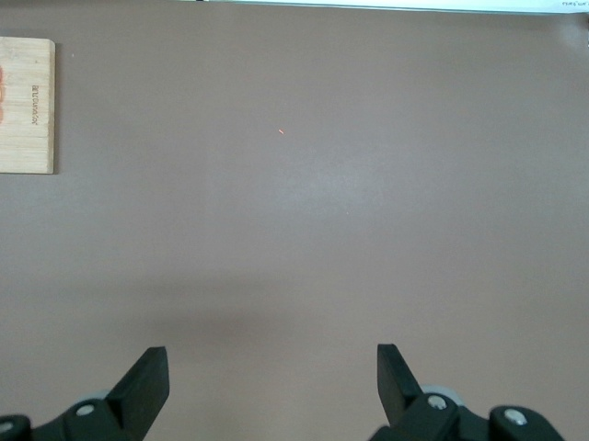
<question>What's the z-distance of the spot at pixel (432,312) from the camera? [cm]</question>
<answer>67.8 centimeters</answer>
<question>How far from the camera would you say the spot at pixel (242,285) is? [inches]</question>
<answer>26.1 inches</answer>
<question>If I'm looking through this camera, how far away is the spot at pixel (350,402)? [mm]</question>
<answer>673 millimeters</answer>
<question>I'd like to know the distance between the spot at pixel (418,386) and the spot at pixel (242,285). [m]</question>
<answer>0.558 meters</answer>
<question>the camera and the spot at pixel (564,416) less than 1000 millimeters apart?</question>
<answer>Yes</answer>
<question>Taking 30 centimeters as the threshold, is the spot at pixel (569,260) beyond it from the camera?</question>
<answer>Yes</answer>
